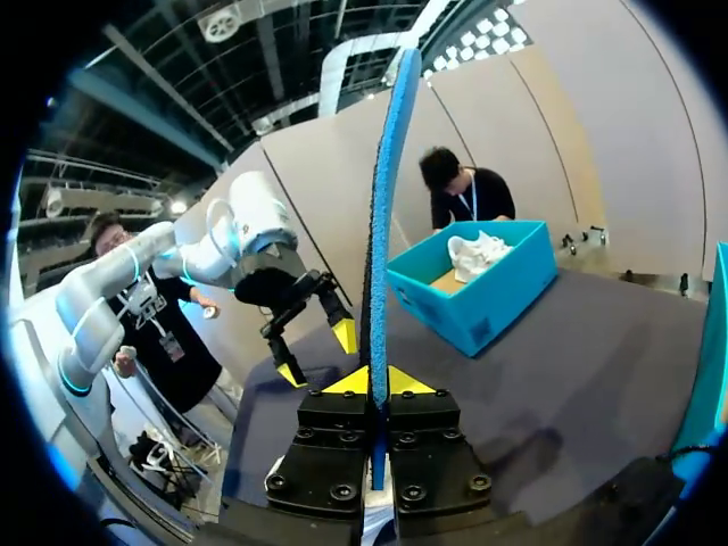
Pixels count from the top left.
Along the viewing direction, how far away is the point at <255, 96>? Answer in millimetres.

3533 millimeters

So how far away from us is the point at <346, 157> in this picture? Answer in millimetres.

1623 millimeters

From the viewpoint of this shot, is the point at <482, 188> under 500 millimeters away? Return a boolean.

false

